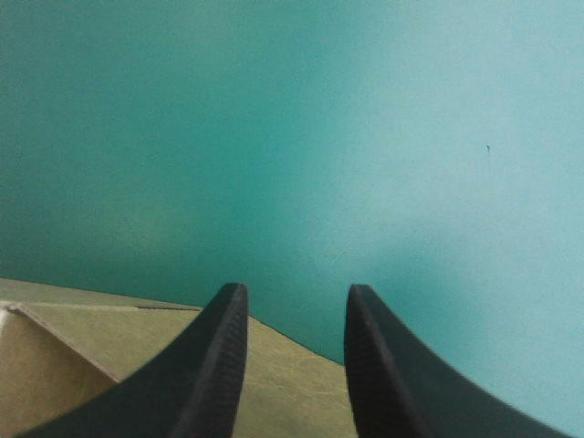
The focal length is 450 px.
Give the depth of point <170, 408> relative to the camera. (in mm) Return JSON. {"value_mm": 66}
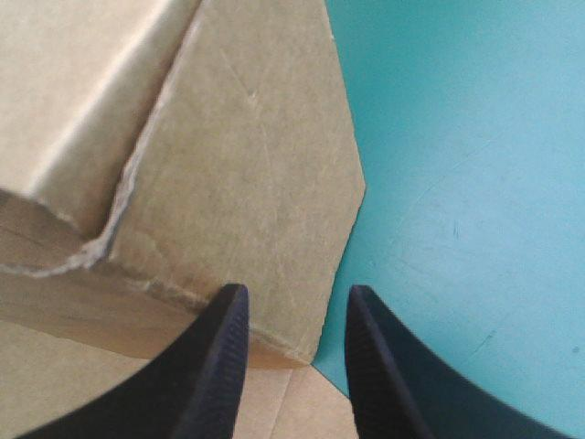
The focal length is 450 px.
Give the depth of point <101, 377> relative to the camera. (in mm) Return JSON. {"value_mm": 278}
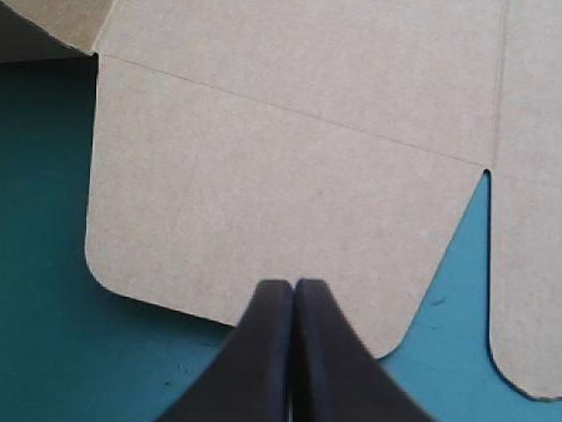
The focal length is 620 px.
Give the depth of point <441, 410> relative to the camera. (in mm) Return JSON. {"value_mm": 239}
